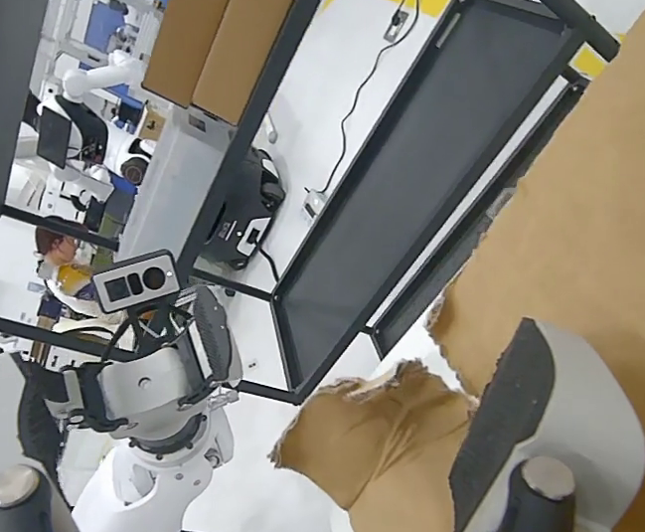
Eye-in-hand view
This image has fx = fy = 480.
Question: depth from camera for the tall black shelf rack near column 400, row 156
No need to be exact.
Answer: 38 in.

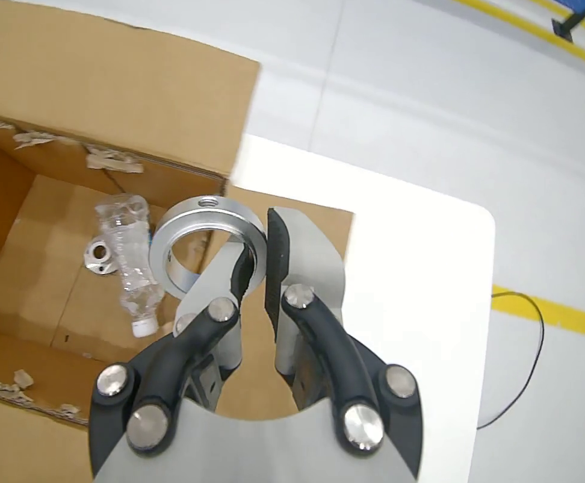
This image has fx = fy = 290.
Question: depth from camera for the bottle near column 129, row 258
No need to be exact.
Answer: 14 in.

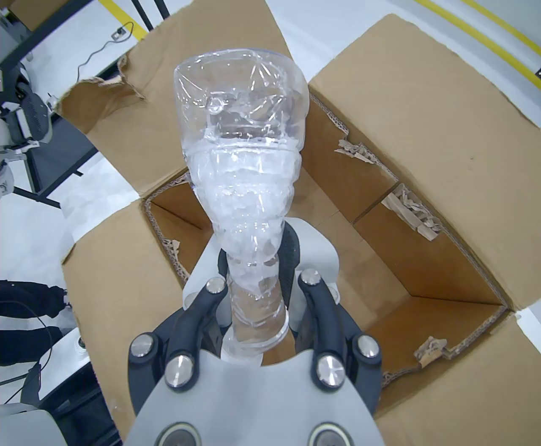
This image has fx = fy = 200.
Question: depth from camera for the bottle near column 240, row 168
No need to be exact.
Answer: 3 in.

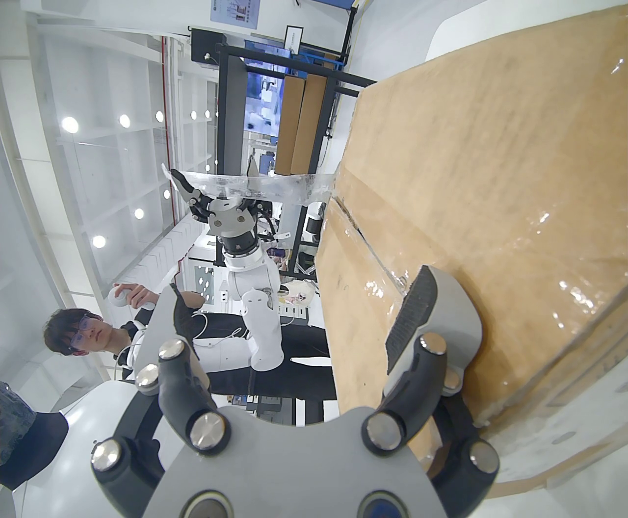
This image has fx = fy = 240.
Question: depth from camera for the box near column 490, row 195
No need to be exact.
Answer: 3 in.

